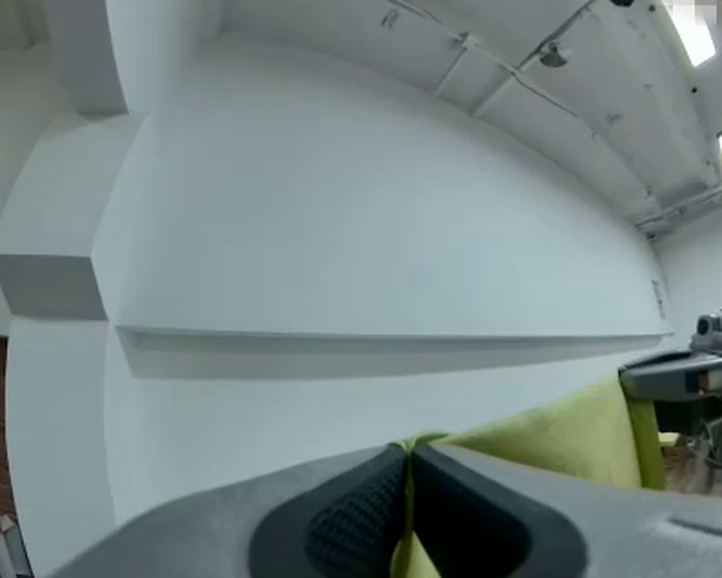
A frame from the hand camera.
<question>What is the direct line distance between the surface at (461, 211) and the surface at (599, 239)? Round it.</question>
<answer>The distance is about 167 centimetres.</answer>
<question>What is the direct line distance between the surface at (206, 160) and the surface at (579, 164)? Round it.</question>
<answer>The distance is about 275 centimetres.</answer>
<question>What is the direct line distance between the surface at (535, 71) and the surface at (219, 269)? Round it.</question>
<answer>The distance is about 225 centimetres.</answer>
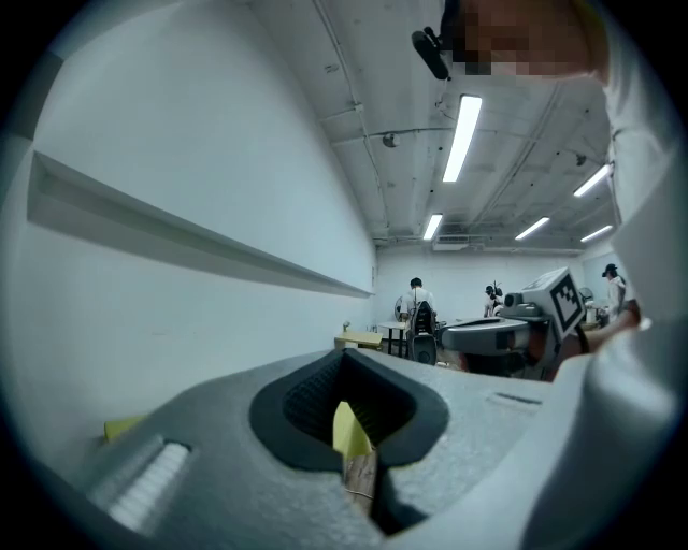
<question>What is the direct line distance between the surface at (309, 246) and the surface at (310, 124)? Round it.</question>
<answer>The distance is about 117 centimetres.</answer>
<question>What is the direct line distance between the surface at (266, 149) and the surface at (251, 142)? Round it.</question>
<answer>The distance is about 12 centimetres.</answer>
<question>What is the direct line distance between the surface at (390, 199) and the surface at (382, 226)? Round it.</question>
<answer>The distance is about 78 centimetres.</answer>
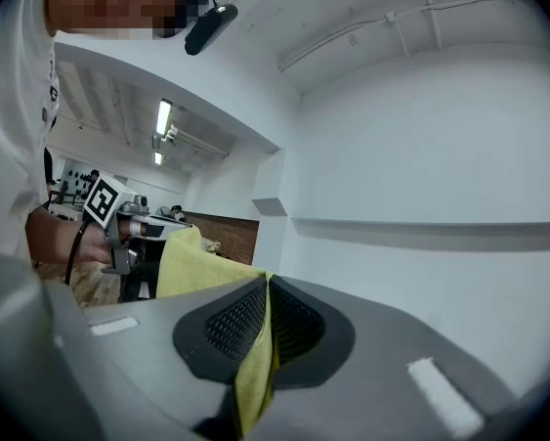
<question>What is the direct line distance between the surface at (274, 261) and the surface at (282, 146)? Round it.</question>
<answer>The distance is about 112 centimetres.</answer>
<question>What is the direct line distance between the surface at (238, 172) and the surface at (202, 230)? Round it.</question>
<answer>The distance is about 201 centimetres.</answer>
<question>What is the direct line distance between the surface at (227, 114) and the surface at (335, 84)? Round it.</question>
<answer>The distance is about 124 centimetres.</answer>
